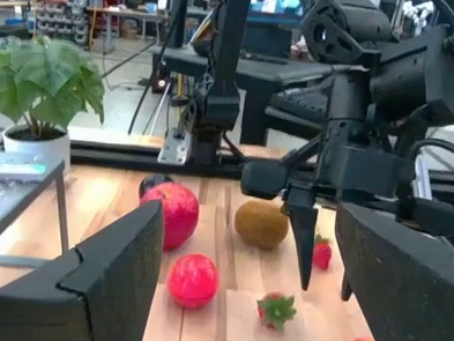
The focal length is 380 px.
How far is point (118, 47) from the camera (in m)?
5.05
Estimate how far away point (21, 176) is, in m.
0.33
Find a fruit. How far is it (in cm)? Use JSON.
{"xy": [176, 195], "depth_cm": 47.2}
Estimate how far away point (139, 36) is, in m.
5.14
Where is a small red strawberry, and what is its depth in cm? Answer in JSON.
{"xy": [322, 251], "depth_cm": 47.2}
